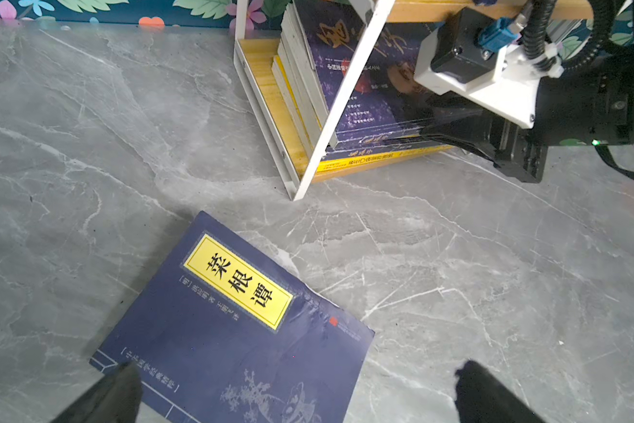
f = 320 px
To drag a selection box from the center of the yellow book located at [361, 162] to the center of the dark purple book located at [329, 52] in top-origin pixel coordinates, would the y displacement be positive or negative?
negative
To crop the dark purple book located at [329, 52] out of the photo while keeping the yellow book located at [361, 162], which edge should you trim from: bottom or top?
top
